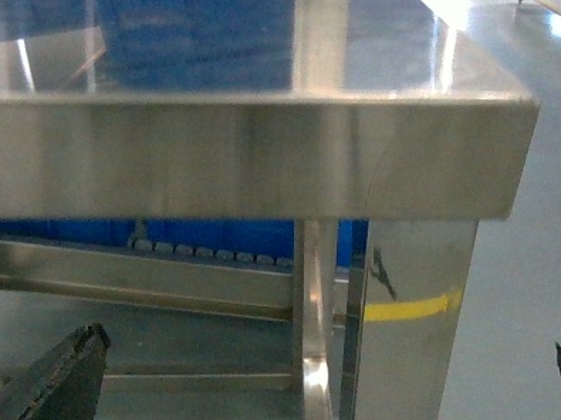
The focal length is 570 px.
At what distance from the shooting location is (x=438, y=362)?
0.741 ft

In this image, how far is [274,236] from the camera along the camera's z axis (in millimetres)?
1006

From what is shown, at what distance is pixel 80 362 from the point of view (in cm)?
9.2

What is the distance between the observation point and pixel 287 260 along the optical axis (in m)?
1.028

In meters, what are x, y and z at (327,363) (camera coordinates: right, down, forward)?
(0.074, 0.247, 0.911)

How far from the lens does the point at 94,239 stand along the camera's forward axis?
98.2cm

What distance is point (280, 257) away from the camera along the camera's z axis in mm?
1032

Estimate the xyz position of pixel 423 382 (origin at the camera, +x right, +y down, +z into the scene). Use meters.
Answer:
(0.058, 0.070, 0.230)

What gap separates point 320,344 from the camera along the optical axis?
89.3cm

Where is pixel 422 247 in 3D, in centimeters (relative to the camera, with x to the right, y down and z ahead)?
(5.0, 1.4, 20.3)

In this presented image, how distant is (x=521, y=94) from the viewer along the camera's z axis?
0.570ft

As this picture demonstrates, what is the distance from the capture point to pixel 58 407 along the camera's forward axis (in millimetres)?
85

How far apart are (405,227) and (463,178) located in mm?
28

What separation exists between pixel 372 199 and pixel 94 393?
0.109 m
